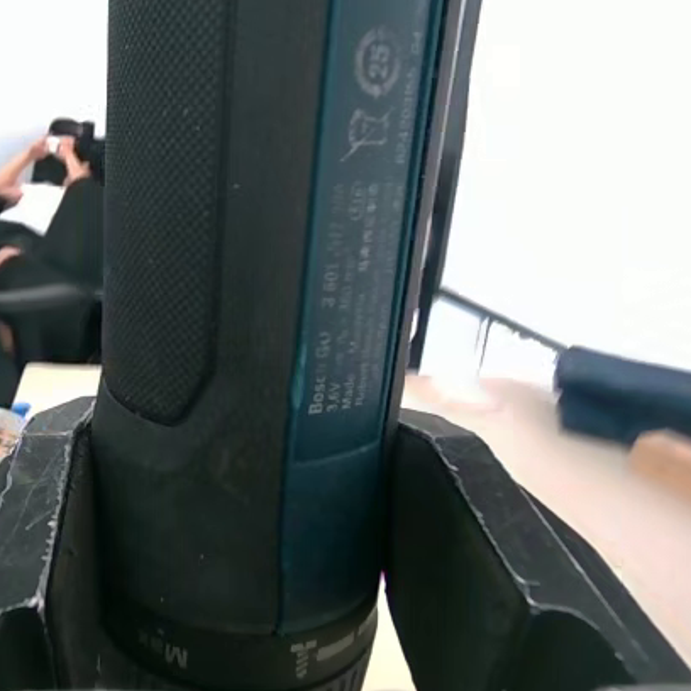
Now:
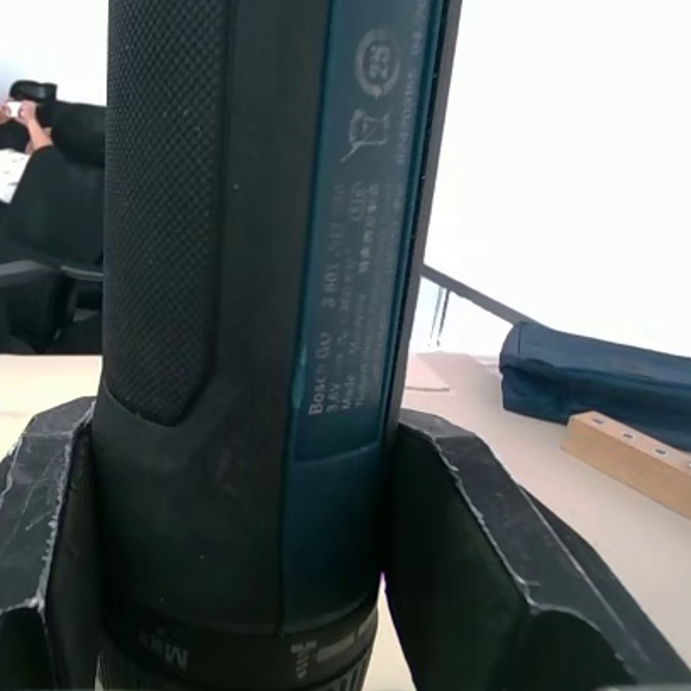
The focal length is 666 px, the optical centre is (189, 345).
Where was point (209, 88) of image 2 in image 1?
on the gripper
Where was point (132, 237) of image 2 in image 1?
on the gripper
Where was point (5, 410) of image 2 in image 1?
hidden
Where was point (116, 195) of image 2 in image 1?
on the gripper
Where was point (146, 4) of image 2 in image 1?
on the gripper
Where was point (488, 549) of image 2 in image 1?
on the gripper
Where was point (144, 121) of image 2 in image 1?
on the gripper
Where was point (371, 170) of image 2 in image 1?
on the gripper
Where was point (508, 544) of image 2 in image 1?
on the gripper
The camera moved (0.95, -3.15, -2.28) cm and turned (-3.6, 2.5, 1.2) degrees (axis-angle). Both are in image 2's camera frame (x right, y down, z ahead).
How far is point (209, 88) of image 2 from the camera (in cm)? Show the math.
In image 1: it moves with the camera, so can't triangulate
Depth ≈ 5.8 cm
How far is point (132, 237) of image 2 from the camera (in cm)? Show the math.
In image 1: it moves with the camera, so can't triangulate
Depth ≈ 6.7 cm
